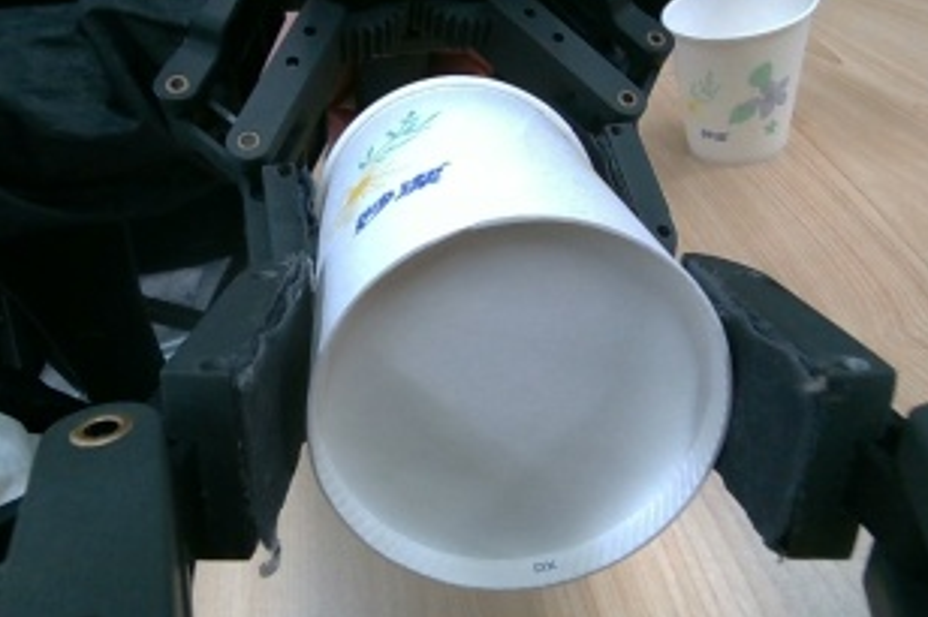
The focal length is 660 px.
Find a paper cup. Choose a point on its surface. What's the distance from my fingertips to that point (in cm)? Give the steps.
Where the fingertips would meet: at (493, 317), depth ≈ 11.2 cm
Paper cup: at (519, 380), depth ≈ 8.0 cm
Forward = object depth - fingertip depth = 8.0 - 11.2 = -3.2 cm
Right of the fingertips ≈ 0.1 cm
Down from the fingertips ≈ 0.5 cm
Distance = sqrt(forward^2 + right^2 + down^2) = sqrt((-3.2)^2 + 0.1^2 + 0.5^2) = 3.2 cm
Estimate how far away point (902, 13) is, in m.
0.429
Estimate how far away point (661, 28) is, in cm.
16.1
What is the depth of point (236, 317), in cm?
7.9
